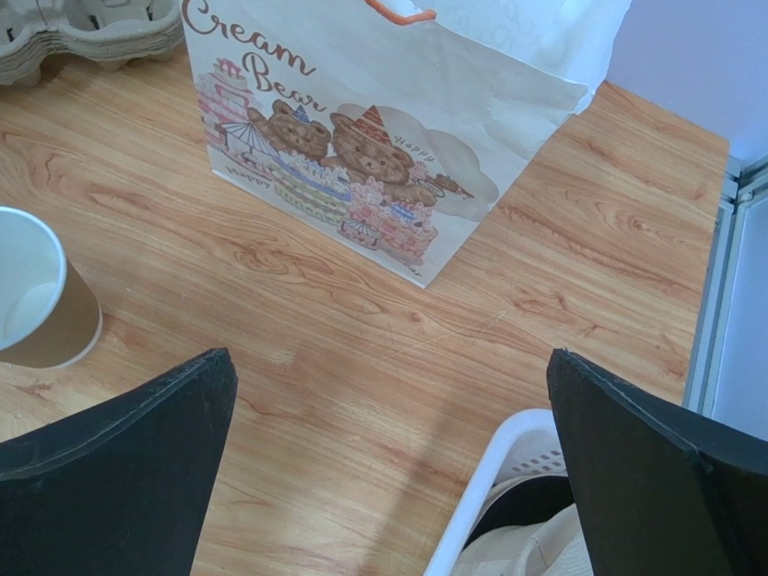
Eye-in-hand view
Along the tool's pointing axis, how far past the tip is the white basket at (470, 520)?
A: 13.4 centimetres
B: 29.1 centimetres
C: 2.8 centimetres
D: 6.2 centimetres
C

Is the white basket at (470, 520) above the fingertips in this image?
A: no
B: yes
A

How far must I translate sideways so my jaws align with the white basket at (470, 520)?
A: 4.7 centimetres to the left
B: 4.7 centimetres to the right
B

